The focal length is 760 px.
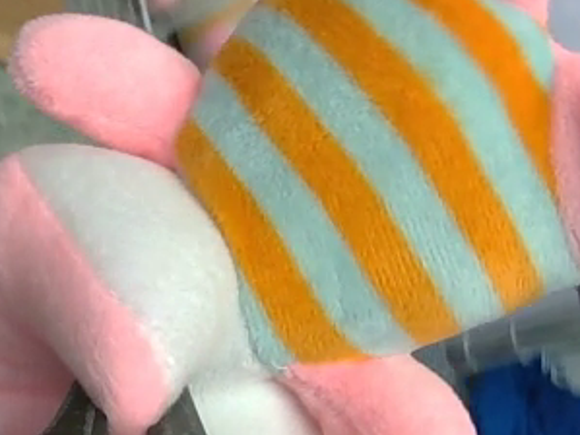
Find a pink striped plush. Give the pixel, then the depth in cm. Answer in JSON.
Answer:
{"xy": [330, 197], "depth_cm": 13.5}

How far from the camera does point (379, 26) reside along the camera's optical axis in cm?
13.7

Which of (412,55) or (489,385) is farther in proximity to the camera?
(489,385)

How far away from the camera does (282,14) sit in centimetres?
14.4

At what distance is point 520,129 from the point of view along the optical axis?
137 millimetres

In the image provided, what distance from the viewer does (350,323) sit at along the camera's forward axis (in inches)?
5.50

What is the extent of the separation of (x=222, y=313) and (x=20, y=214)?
38mm

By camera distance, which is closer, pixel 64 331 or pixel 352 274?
pixel 64 331

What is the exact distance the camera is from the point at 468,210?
0.443 feet

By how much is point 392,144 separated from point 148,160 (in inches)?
1.77

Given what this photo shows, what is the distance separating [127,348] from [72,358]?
1.1 cm

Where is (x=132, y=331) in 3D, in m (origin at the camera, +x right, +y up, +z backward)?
(-0.024, -0.017, -0.113)

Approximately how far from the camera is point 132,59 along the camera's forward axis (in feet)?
0.47

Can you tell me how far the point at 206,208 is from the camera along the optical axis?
137mm

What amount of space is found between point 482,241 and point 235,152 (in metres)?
0.04

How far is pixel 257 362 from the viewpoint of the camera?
0.461 ft

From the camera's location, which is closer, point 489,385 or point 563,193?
point 563,193

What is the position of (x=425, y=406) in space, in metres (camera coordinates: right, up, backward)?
(0.025, -0.036, -0.146)
